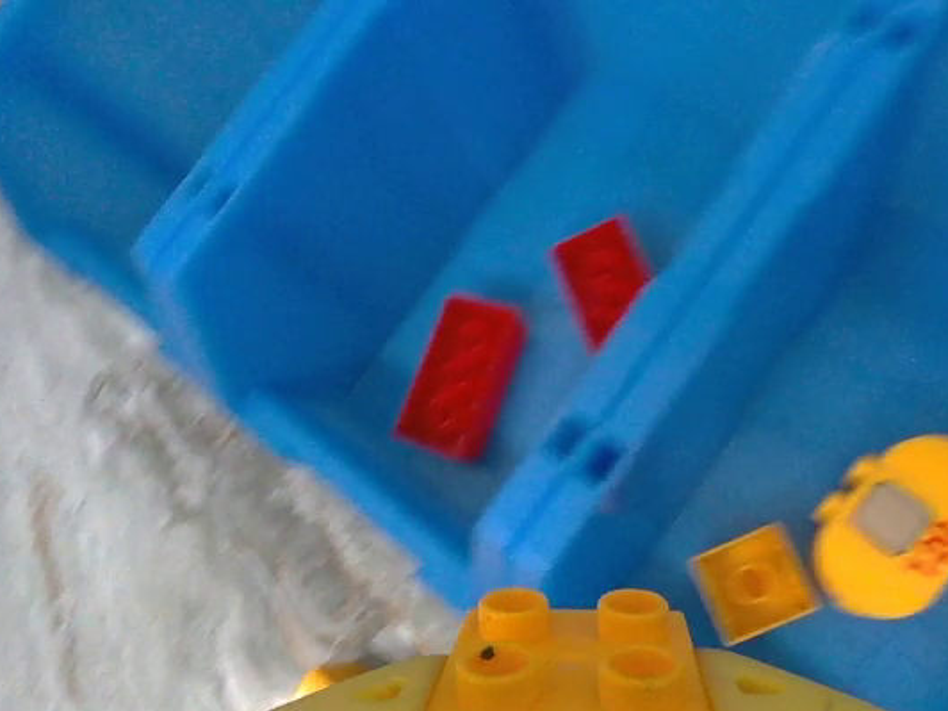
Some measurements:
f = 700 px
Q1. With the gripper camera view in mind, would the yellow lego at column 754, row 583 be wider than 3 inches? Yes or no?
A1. no

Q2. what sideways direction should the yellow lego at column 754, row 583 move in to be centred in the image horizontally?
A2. left

